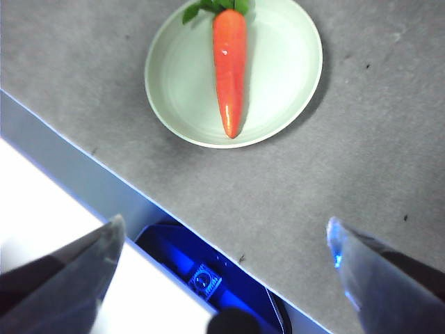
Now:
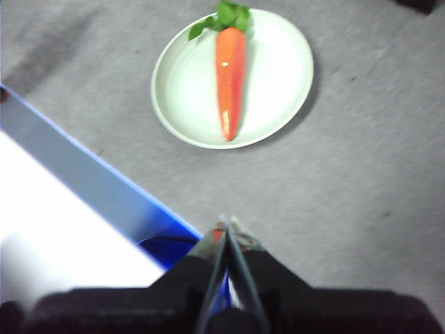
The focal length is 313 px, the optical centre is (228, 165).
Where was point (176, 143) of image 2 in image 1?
[175, 141]
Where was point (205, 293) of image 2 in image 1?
on the gripper
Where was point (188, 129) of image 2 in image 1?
[187, 126]
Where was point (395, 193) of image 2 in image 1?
[413, 194]
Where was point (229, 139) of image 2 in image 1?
[231, 137]
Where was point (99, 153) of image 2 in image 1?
[92, 152]
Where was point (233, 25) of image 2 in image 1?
[232, 6]
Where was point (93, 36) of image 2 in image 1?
[79, 20]
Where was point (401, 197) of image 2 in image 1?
[420, 199]
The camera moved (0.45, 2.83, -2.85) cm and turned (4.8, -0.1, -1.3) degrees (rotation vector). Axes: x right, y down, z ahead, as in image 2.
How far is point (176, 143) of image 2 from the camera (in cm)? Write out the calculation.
Same point in image 1: (175, 141)
Lens distortion: small
With the camera's turn undone = (175, 141) rotated by (-4.8, 0.1, 1.3) degrees = (176, 166)
Parallax in y = 166 − 143 = 23 px
Pixels from centre = 166 − 165 = 1 px
Depth = (focal length × move down − pixels from centre × move ahead) ÷ parallax = (313 × 2.83 − 1 × (-2.85)) ÷ 23 = (885.79 − (-2.85)) ÷ 23 = 888.64 ÷ 23 = 38.6 cm
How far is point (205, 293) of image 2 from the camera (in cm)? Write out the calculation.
Same point in image 1: it moves with the camera, so can't triangulate
Depth ≈ 7.9 cm
